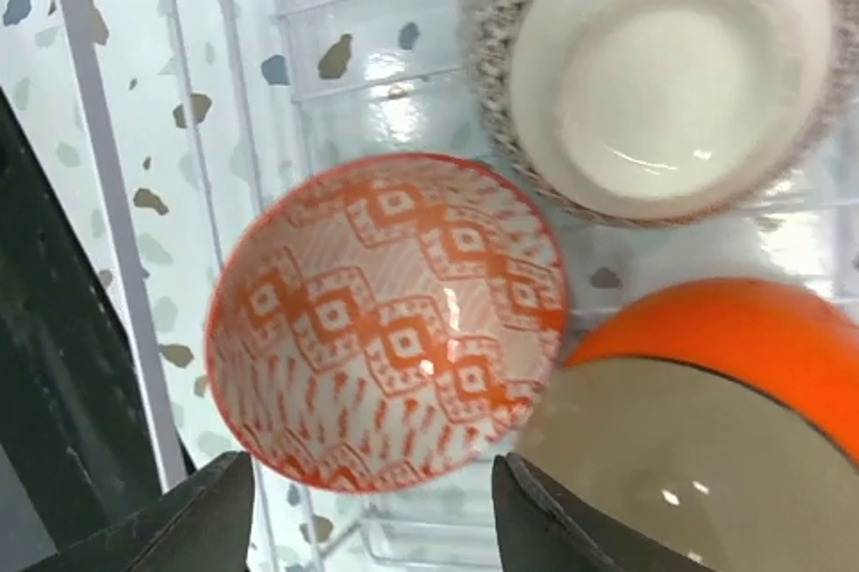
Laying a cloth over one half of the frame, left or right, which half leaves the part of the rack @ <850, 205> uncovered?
Left.
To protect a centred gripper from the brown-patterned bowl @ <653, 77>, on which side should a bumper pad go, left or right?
Right.
